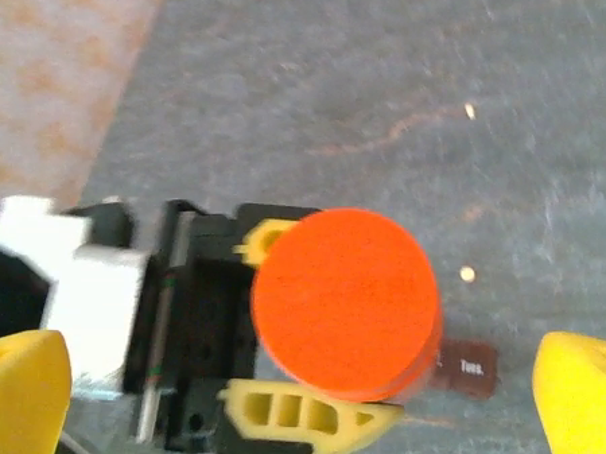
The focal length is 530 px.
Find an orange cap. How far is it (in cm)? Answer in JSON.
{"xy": [345, 297], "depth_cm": 13.8}
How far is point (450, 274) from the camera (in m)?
0.445
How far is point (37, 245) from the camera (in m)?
0.168
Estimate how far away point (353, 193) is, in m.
0.520
